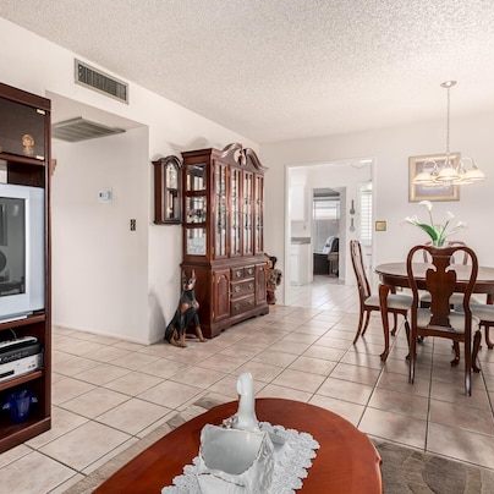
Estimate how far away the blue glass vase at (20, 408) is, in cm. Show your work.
Opposite edges: (9, 418), (36, 397)
True span ≈ 19.3 cm
Span in the image = sqrt((36 - 9)^2 + (418 - 397)^2) = 34 px
Focal length ≈ 380 px
Depth = focal length * true span / span in the image = 380 * 19.3 / 34 = 215.7 cm
